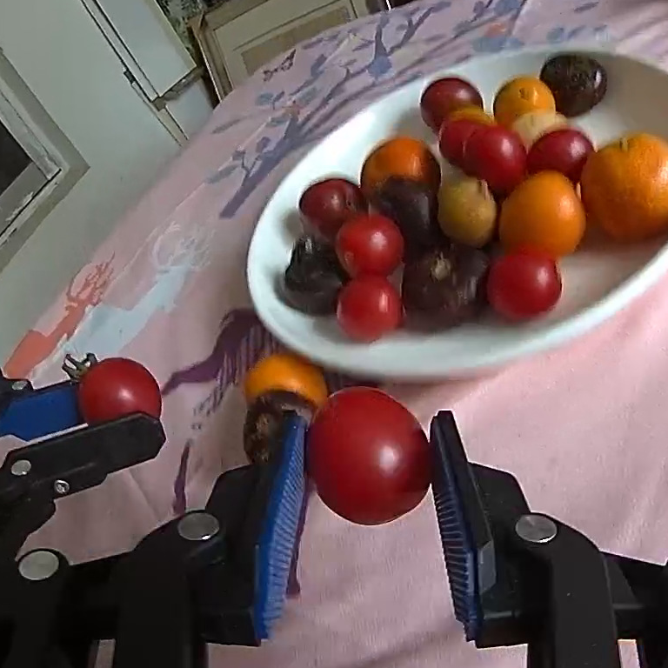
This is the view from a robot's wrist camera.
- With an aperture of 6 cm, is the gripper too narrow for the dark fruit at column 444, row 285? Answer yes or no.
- no
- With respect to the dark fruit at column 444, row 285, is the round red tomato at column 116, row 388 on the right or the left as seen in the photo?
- left
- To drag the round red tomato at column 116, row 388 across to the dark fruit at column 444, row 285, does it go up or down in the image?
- up
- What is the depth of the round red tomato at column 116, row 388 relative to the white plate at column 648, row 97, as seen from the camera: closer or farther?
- closer
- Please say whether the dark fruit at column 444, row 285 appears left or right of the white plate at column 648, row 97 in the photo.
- left
